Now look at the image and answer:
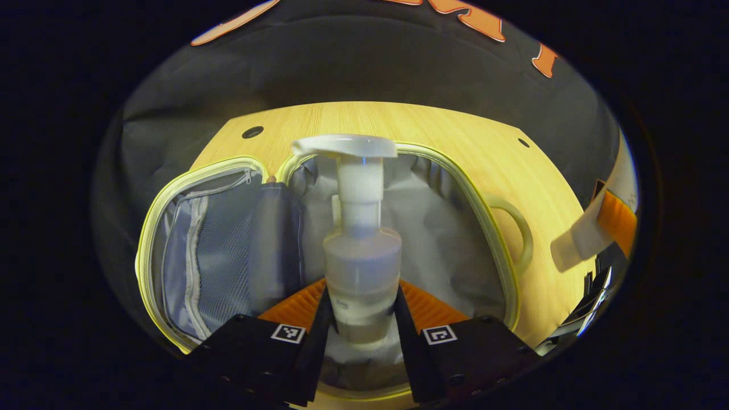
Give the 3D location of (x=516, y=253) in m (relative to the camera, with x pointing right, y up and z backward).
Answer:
(0.236, -0.081, -0.202)

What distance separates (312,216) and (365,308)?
143 mm

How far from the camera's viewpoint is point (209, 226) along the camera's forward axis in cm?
17.0

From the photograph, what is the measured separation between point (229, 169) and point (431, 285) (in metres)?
0.296

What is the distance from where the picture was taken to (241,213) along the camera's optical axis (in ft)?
0.589

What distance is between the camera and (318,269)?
6.85 inches

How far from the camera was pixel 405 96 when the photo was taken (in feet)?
1.349

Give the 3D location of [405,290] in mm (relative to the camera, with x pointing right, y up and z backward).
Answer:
(30, -68, -118)

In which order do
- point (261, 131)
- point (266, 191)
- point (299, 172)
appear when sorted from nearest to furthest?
point (266, 191) → point (299, 172) → point (261, 131)

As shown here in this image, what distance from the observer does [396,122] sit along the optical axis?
381 millimetres

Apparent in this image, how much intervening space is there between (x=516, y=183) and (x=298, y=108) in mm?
584

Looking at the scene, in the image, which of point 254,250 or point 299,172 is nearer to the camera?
point 254,250

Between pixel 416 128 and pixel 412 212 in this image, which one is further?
pixel 416 128

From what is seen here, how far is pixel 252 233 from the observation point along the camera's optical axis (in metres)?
0.141

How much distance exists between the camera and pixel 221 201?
0.613ft

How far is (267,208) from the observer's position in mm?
153

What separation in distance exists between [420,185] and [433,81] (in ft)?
1.248

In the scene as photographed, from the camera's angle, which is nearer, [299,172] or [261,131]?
[299,172]

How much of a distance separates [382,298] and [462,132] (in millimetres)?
475

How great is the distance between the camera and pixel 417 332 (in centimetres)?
6.8

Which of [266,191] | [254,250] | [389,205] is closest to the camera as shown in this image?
[254,250]

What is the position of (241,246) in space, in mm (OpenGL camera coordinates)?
(-132, -48, -159)

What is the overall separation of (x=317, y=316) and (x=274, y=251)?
0.074m
